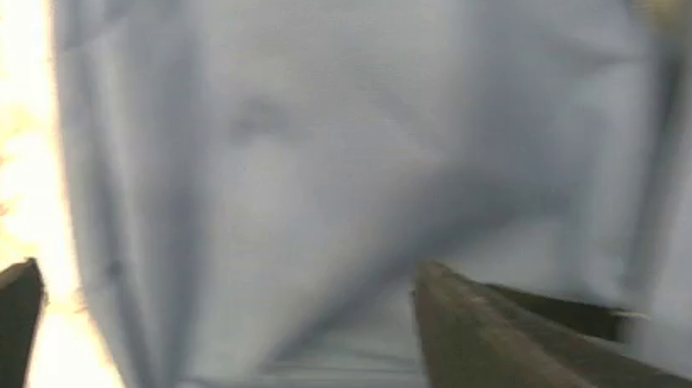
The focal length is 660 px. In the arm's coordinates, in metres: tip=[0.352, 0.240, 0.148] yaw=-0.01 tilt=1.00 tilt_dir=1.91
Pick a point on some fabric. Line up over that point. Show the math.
Fabric: pixel (356, 51)
Going straight down, the gripper lands at: (335, 259)
Error right in the image ≈ 0.012 m
Error up in the image ≈ 0.062 m
Image right, in the arm's axes = (cos(yaw), sin(yaw)) = (cos(-0.01), sin(-0.01)) = (1.000, -0.010)
Image up, in the arm's axes = (-sin(yaw), cos(yaw)) = (0.010, 1.000)
Move = error right × image right + error up × image up = 0.012 × (1.000, -0.010) + 0.062 × (0.010, 1.000) = (0.013, 0.062) m
Target = tip + move = (0.352, 0.240) + (0.013, 0.062) = (0.365, 0.302) m
Distance to move = √(0.013² + 0.062²) = 0.063 m
Already lined up (within 0.02 m)? 0.063 ≥ 0.02, so no
